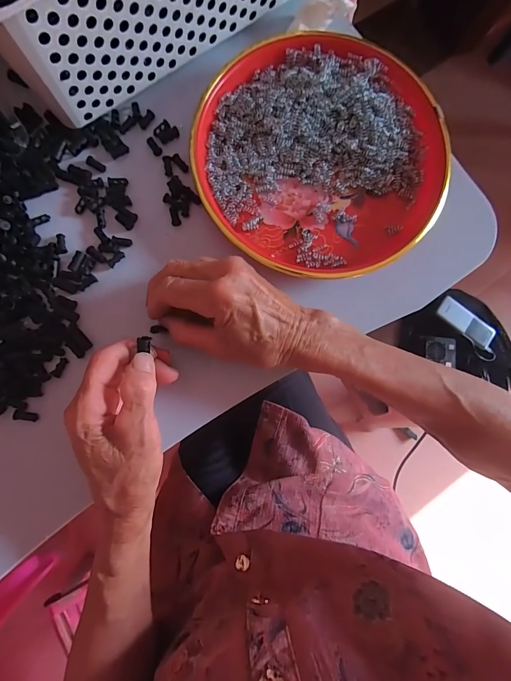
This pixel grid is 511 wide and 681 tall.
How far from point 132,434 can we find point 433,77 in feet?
5.503

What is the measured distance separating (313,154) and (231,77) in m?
0.097

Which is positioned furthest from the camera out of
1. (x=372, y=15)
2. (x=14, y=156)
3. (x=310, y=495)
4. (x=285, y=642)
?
(x=372, y=15)

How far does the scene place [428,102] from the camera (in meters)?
0.300

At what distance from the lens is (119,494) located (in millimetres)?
221

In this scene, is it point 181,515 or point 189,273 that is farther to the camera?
point 181,515

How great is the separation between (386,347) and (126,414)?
19.4cm

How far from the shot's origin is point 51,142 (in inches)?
11.90

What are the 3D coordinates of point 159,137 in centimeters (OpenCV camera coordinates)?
(-8.8, -18.7, 31.0)

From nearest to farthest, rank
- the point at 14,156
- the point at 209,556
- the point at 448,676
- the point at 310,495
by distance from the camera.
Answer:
the point at 448,676 < the point at 14,156 < the point at 209,556 < the point at 310,495

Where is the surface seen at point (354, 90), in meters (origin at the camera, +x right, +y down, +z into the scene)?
(0.088, -0.223, 0.301)

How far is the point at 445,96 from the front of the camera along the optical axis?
4.373ft

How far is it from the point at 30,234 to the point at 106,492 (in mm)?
224

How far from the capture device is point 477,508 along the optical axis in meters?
0.830

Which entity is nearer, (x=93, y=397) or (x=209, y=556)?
(x=93, y=397)

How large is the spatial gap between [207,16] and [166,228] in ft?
0.588

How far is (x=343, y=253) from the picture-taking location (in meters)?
0.305

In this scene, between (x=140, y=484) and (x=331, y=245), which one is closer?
(x=140, y=484)

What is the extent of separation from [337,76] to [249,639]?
444mm

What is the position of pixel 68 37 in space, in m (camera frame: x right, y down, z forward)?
(-0.127, -0.206, 0.230)

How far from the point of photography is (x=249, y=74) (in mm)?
304

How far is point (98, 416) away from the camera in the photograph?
0.222 metres

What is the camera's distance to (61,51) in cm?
23.5
